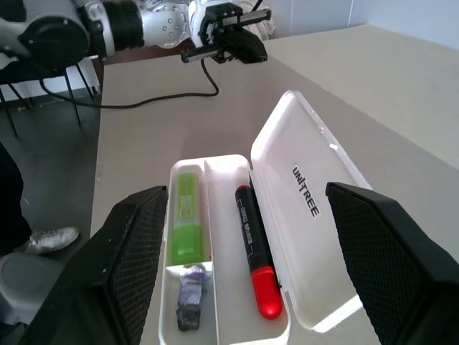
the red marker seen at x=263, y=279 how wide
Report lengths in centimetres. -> Approximately 1.8cm.
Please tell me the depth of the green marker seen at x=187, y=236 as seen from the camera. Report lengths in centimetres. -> Approximately 24.9cm.
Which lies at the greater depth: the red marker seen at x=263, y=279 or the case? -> The case.
